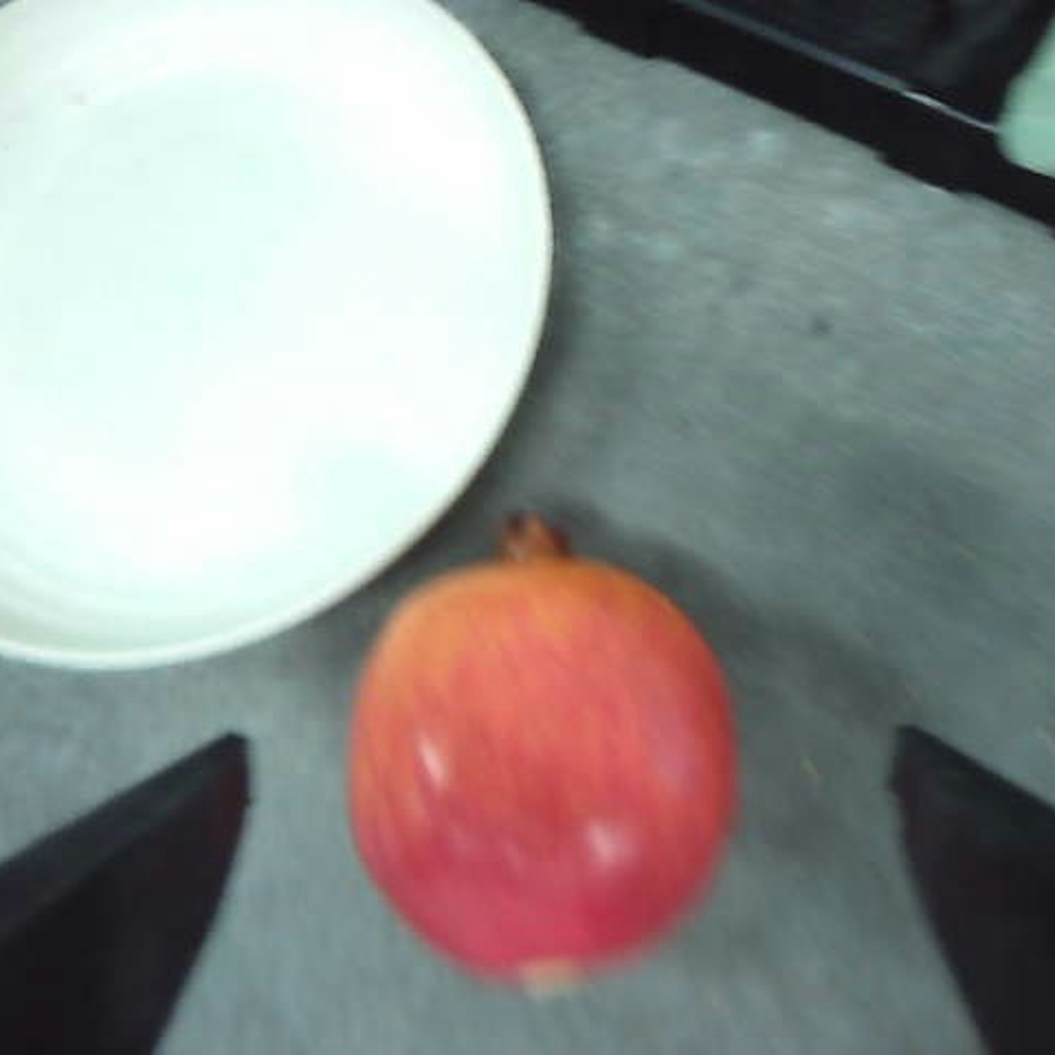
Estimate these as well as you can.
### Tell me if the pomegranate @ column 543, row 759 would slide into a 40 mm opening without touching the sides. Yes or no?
No.

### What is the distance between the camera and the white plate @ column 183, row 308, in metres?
That's 0.274 m.

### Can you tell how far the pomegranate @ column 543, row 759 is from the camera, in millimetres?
163 mm, roughly.

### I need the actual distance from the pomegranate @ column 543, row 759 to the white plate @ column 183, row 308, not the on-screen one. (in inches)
I'd say 7.1 in.

